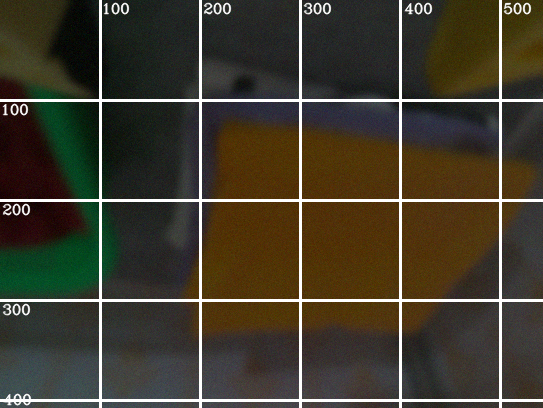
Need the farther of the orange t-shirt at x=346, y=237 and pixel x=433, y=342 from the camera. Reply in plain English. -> Between the orange t-shirt at x=346, y=237 and pixel x=433, y=342, the more distant from the lens is pixel x=433, y=342.
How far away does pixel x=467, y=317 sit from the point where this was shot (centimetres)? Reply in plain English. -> The distance from the camera to pixel x=467, y=317 is 39.0 cm.
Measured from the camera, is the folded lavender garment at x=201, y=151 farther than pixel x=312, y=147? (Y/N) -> Y
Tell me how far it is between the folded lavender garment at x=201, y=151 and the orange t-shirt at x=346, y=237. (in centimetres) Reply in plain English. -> Straight-line distance, the folded lavender garment at x=201, y=151 to the orange t-shirt at x=346, y=237: 12.0 cm.
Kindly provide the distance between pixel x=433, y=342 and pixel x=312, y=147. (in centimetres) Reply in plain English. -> In the real scene, pixel x=433, y=342 and pixel x=312, y=147 are separated by 37.7 cm, point to point.
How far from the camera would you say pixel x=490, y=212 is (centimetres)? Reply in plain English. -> The depth of pixel x=490, y=212 is 24.5 cm.
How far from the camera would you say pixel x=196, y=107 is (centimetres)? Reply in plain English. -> In camera coordinates, pixel x=196, y=107 has a depth of 21.7 cm.
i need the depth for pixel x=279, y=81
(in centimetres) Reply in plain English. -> From where the picture was taken, pixel x=279, y=81 is about 24.1 cm away.
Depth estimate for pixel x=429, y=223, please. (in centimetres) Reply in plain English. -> The distance from the camera to pixel x=429, y=223 comes out to 24.4 cm.
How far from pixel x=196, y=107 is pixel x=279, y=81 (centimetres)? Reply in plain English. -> A string stretched from pixel x=279, y=81 to pixel x=196, y=107 would measure 6.5 cm.
